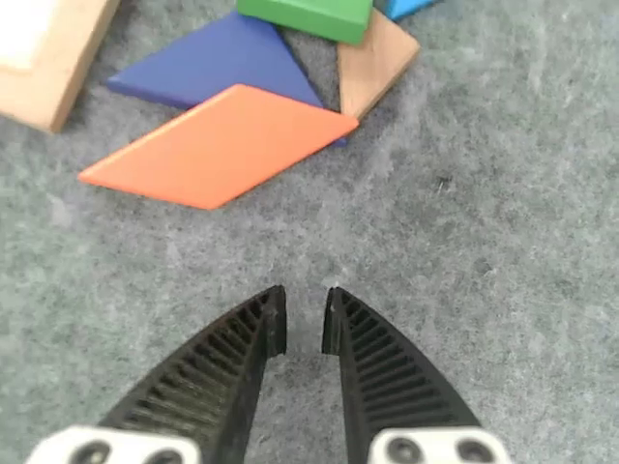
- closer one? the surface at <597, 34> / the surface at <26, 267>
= surface at <26, 267>
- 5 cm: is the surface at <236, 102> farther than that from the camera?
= yep
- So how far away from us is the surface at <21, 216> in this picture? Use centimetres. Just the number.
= 12
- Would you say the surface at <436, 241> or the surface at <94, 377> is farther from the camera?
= surface at <436, 241>
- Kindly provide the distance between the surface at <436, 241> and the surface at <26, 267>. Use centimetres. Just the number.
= 12
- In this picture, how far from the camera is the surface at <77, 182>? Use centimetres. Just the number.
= 12
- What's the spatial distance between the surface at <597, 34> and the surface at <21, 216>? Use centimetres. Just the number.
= 20
